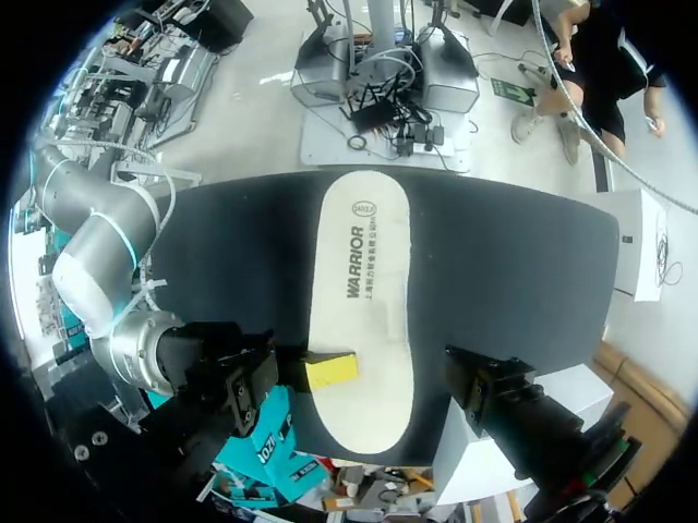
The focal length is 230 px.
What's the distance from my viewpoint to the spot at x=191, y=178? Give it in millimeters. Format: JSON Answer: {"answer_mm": 1058}
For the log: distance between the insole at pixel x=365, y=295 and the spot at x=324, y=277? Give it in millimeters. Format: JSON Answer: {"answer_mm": 32}
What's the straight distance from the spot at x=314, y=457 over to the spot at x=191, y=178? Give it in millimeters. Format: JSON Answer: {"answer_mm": 2049}
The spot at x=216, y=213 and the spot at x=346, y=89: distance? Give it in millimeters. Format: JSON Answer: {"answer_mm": 813}
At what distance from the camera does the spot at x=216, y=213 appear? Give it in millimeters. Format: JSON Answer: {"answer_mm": 378}
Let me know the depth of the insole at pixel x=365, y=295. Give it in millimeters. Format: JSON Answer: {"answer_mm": 163}
